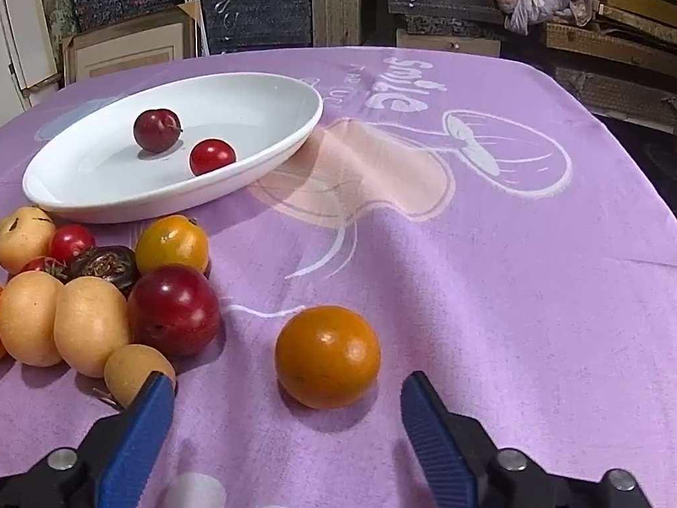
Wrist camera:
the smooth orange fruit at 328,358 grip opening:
3.8 cm
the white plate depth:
32.5 cm
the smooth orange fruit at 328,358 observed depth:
13.4 cm
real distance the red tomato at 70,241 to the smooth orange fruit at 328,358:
17.3 cm
